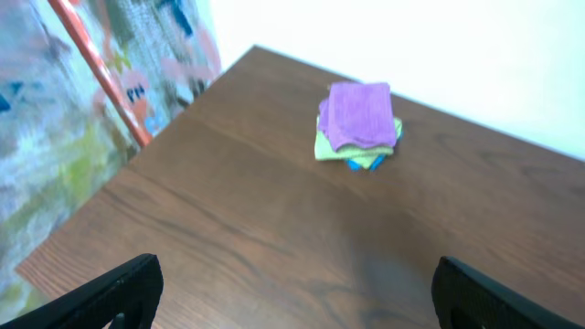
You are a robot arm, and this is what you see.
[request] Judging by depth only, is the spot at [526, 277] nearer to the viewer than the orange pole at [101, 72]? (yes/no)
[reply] Yes
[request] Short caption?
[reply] Stacked cloths on a wooden table
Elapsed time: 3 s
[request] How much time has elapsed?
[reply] 3 seconds have elapsed.
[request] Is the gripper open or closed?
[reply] The gripper is open.
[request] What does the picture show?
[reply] A small stack of purple, green and blue cloths sits on a dark brown wooden table, with two black gripper fingers at the bottom of the view.
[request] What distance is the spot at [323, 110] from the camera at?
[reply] About 67.1cm
